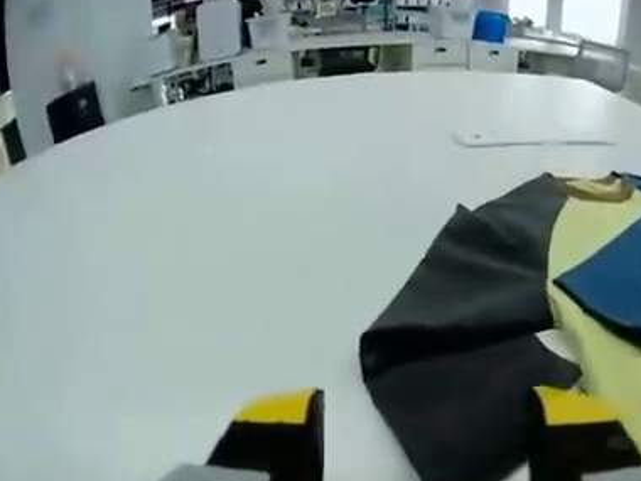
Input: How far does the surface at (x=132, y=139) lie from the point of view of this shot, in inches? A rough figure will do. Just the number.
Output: 29
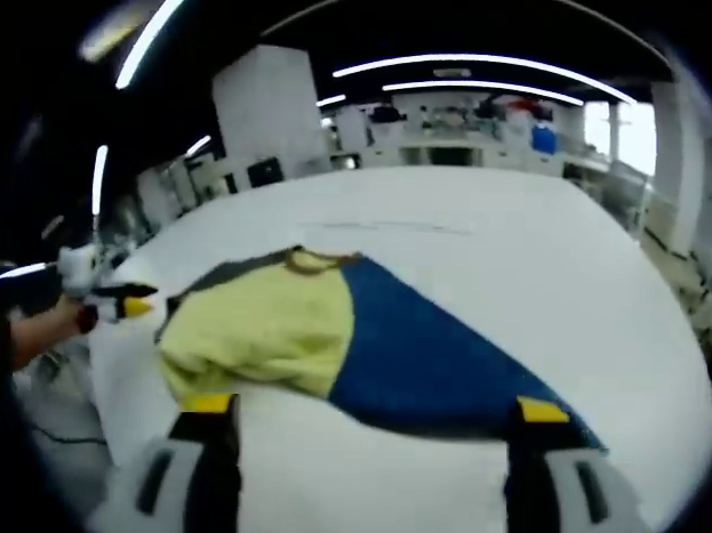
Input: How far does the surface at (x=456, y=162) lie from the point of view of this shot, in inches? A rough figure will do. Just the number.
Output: 110
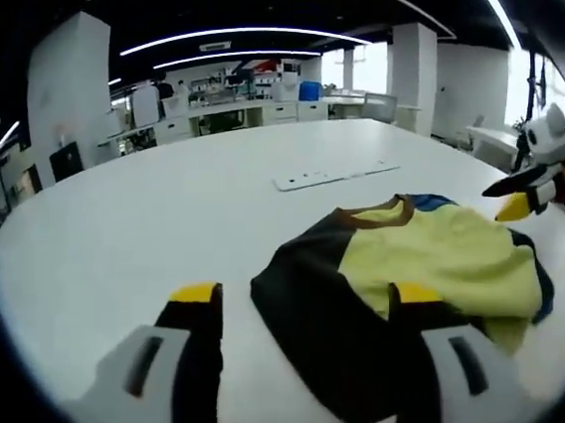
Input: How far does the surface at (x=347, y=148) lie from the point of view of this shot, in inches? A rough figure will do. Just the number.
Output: 22
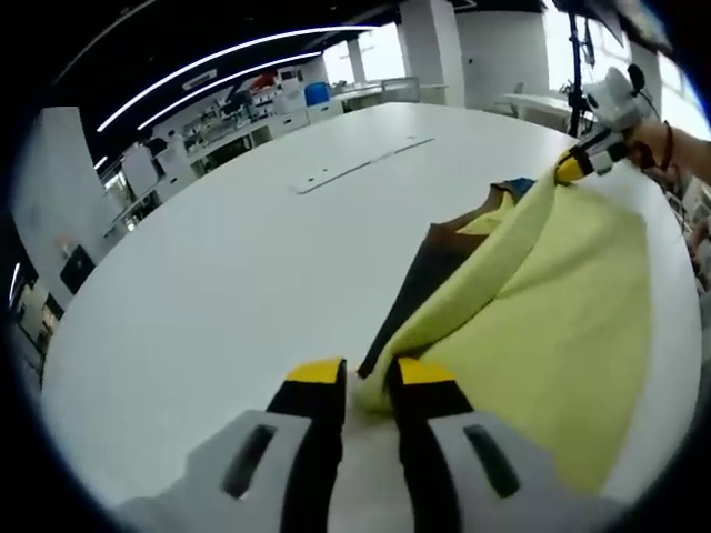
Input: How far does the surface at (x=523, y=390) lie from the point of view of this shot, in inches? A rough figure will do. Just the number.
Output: 3
